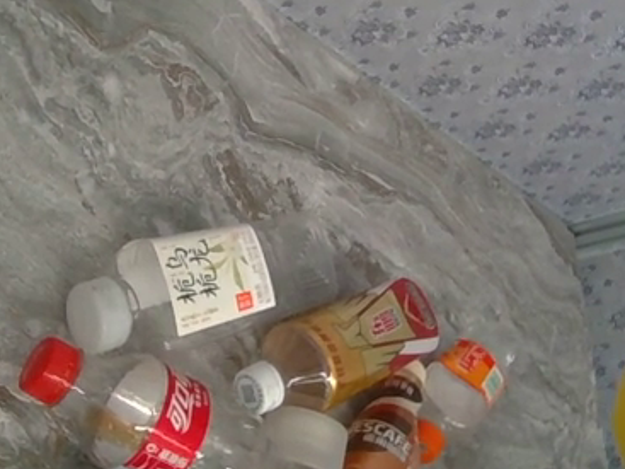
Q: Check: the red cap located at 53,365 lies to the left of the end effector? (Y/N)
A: Y
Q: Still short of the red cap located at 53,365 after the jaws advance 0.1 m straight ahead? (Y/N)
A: Y
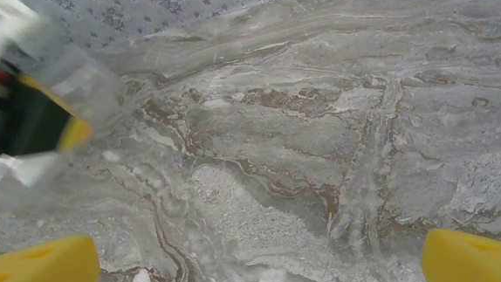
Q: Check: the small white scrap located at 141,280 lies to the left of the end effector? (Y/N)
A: Y
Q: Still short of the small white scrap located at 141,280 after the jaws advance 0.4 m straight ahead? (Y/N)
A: N
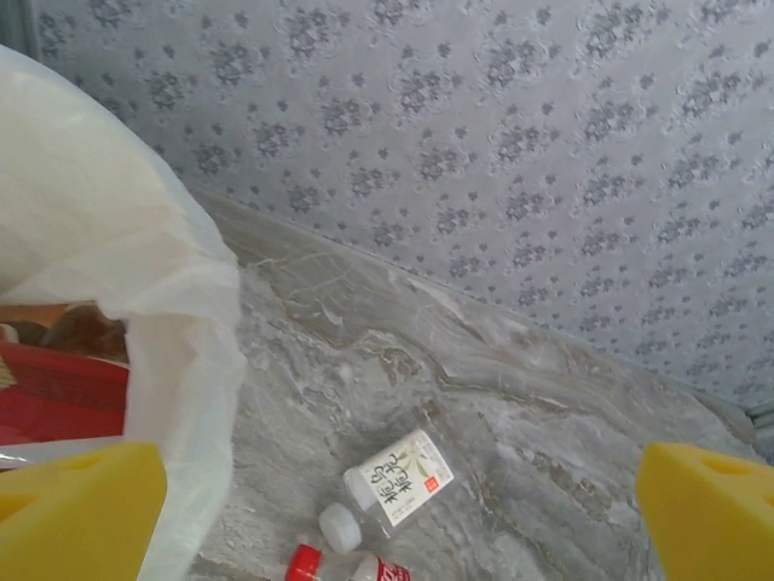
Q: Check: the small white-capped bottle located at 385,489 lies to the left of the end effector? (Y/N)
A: Y
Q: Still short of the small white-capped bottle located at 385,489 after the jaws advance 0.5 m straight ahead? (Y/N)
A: N
